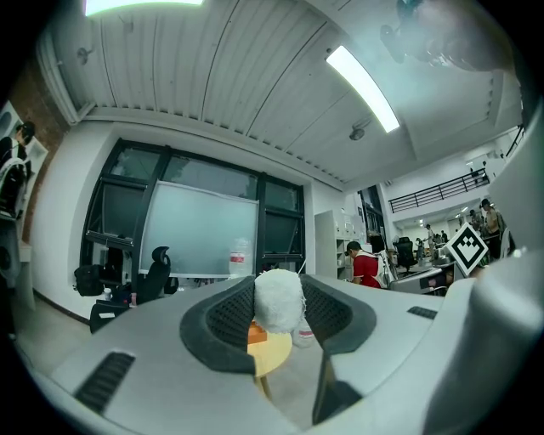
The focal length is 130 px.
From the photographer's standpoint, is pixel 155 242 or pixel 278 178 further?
pixel 278 178

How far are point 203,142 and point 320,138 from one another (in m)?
1.744

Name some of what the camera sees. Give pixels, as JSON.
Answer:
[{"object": "small white fluffy ball", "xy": [278, 300]}]

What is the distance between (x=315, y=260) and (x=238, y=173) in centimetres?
200.9

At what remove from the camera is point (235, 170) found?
2099 millimetres

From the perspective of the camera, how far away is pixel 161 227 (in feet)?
4.385

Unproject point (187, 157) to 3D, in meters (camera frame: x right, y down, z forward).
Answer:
(-1.338, -0.911, 1.687)

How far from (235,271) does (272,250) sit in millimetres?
1009

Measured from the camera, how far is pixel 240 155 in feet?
6.051

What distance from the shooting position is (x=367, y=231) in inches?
154.41

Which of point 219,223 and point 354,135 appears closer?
point 354,135

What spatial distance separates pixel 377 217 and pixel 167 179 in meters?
7.822

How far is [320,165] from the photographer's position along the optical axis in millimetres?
2463

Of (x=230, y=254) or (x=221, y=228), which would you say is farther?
(x=221, y=228)

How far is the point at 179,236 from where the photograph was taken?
56.99 inches

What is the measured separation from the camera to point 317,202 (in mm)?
2451

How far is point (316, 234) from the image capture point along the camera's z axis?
2.180 meters

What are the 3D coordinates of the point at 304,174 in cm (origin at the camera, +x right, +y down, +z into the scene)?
(62.9, -82.3, 244.9)
